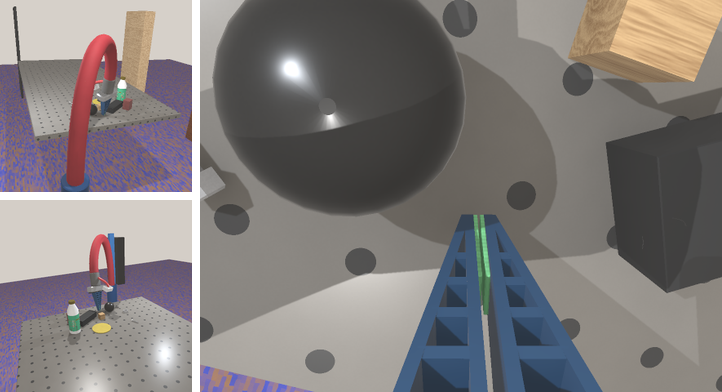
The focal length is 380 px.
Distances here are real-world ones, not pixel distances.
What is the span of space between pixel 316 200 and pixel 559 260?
0.108 meters

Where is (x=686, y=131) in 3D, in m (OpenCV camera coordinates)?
(0.080, -0.023, 0.135)

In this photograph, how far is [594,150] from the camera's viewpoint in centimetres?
14.8

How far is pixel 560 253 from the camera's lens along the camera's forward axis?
6.23 inches

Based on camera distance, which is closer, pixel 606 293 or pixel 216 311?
pixel 216 311

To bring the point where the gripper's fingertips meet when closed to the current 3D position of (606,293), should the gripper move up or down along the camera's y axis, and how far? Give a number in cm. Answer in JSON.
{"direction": "down", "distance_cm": 2.9}

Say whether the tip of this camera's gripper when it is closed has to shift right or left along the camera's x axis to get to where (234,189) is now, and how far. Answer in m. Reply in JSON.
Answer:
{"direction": "left", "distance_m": 0.086}

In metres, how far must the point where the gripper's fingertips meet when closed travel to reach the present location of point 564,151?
0.046

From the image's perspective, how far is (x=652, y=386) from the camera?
0.185 m

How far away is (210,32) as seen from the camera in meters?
0.119

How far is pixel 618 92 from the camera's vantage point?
0.143m

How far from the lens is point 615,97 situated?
143mm

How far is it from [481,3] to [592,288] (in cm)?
12.2

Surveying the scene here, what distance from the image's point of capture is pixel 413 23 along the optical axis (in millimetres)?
80

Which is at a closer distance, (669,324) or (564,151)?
(564,151)

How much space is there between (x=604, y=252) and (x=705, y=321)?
0.222 feet

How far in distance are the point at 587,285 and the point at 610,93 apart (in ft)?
0.263

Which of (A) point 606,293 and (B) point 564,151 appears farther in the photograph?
(A) point 606,293

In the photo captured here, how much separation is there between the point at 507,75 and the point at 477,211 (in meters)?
0.051

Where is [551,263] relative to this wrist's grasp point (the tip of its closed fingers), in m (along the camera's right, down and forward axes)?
(0.032, 0.015, 0.019)

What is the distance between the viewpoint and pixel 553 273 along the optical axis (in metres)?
0.160

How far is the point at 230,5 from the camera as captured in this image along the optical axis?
118 millimetres

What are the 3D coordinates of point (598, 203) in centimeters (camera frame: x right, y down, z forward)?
(5.6, 0.3, 15.4)

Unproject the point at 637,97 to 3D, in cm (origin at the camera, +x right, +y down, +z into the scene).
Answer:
(6.7, -3.7, 14.4)

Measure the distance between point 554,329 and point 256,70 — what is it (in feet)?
0.266
